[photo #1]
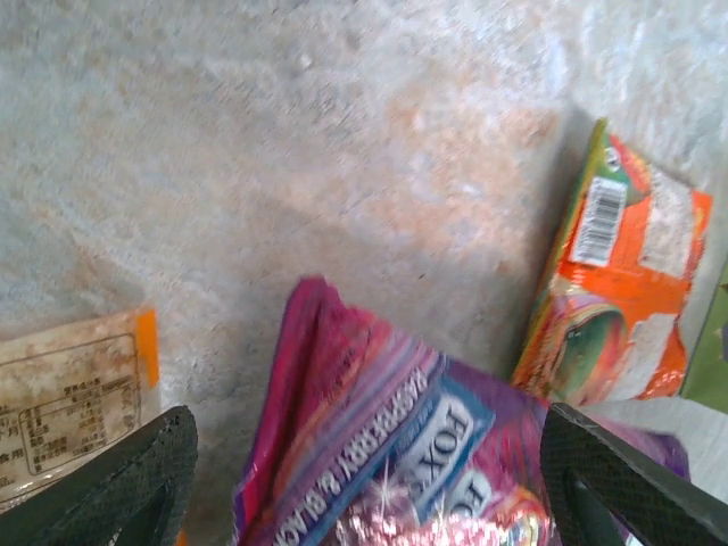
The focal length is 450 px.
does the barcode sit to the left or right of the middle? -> Right
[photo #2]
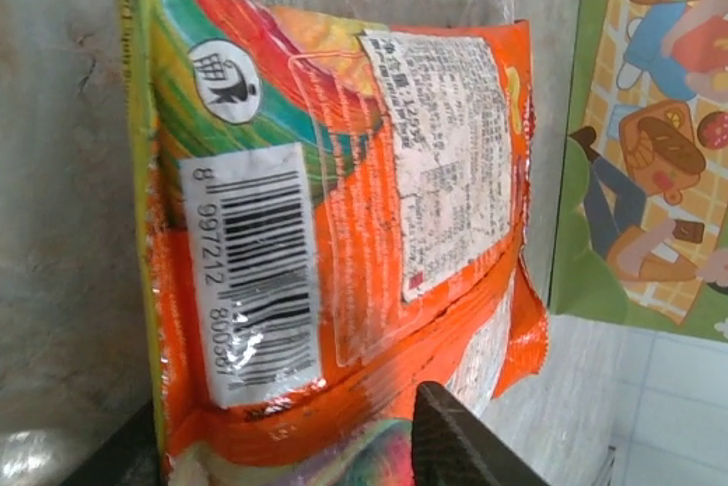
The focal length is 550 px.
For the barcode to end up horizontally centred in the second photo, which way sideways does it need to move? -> Right
